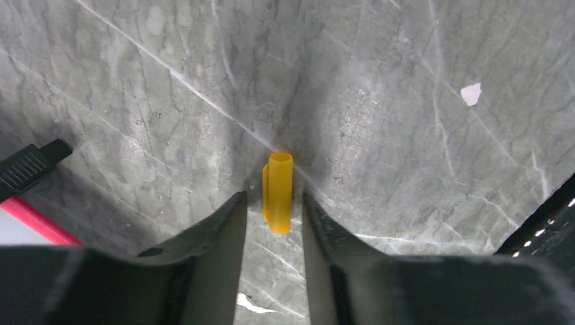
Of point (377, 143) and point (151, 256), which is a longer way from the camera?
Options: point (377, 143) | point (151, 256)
point (377, 143)

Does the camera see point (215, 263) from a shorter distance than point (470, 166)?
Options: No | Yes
Yes

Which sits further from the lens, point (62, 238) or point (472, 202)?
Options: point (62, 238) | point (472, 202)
point (472, 202)

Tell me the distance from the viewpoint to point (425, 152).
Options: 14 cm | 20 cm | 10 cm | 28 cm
14 cm

